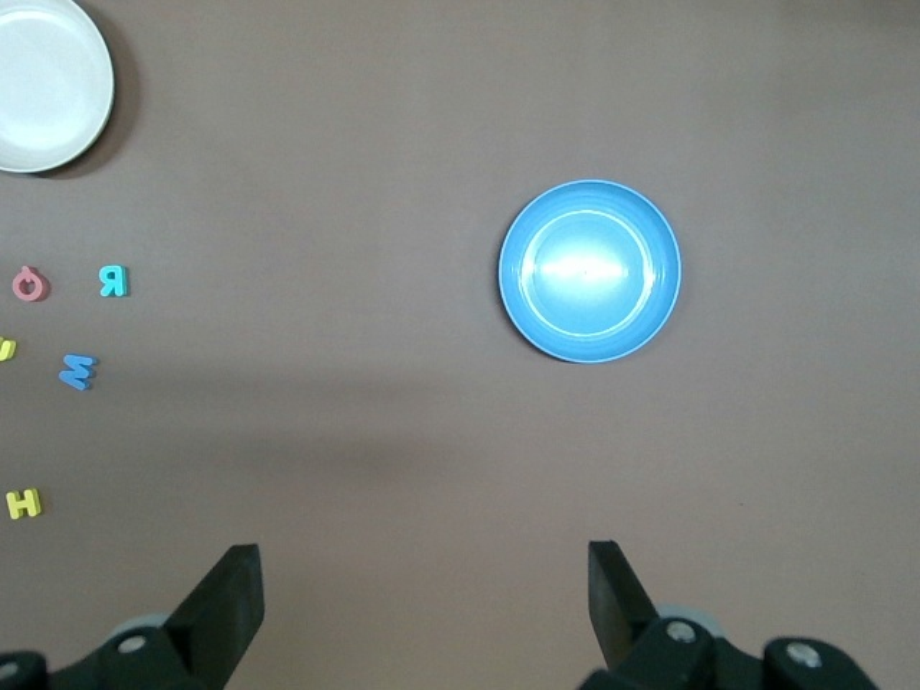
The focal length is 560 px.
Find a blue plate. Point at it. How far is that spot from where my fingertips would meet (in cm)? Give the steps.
Where the fingertips would meet: pixel (426, 549), depth ≈ 16.4 cm
Blue plate: pixel (590, 262), depth ≈ 61.6 cm
Ahead = object depth - fingertip depth = 61.6 - 16.4 = 45.2 cm
Right of the fingertips ≈ 15.1 cm
Down from the fingertips ≈ -15.4 cm
Distance = sqrt(ahead^2 + right^2 + down^2) = sqrt(45.2^2 + 15.1^2 + (-15.4)^2) = 50.1 cm
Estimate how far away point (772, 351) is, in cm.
62.8
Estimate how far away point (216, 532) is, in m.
0.641
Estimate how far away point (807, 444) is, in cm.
63.5
